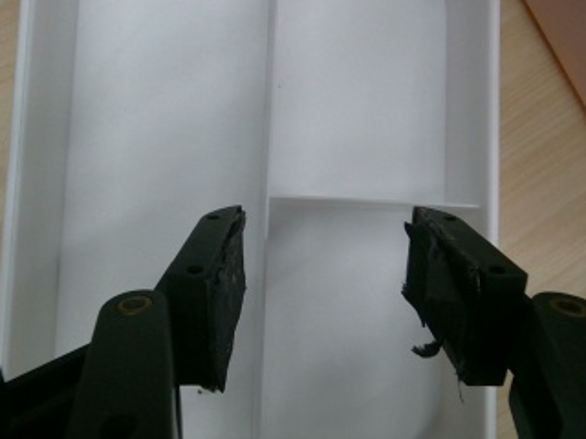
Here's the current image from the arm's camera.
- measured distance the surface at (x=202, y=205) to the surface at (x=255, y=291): 1.5 inches.
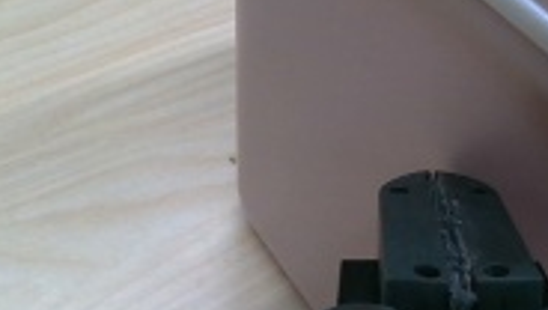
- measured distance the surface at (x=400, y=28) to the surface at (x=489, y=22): 0.8 inches.
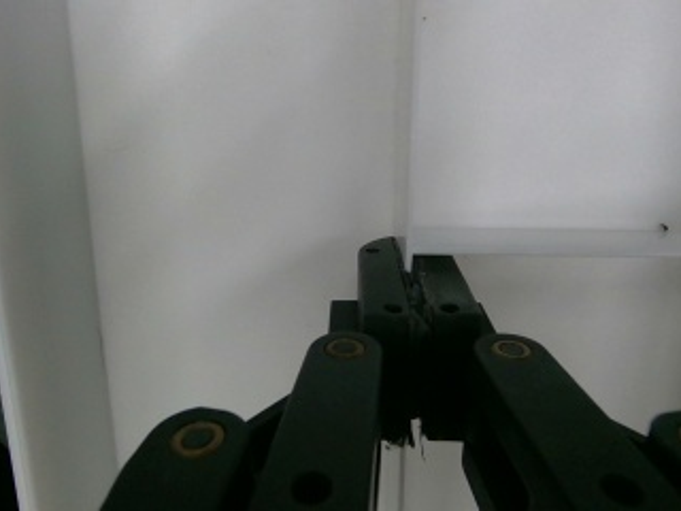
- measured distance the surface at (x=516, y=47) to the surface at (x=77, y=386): 7.5 inches.
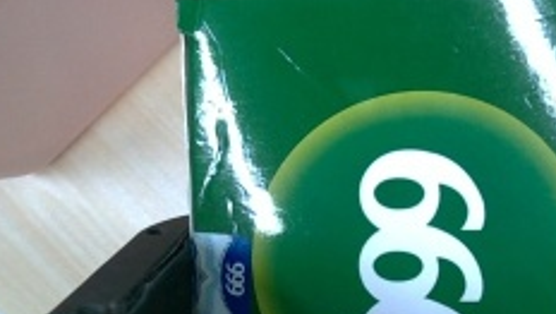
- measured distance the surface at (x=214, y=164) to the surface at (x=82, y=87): 6.7 inches.
